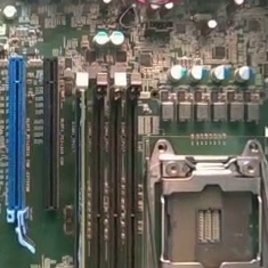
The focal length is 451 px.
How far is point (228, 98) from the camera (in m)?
0.28
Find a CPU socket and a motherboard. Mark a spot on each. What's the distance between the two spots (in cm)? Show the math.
CPU socket: at (208, 221), depth ≈ 27.1 cm
Motherboard: at (219, 38), depth ≈ 27.7 cm
Difference in the image plane ≈ 11.3 cm
Depth difference = 27.7 - 27.1 = 0.6 cm
Distance = √(difference in the image plane² + depth difference²) = √(11.3² + 0.6²) = 11.3 cm
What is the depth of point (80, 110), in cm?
27.2
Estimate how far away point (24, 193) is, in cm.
26.8
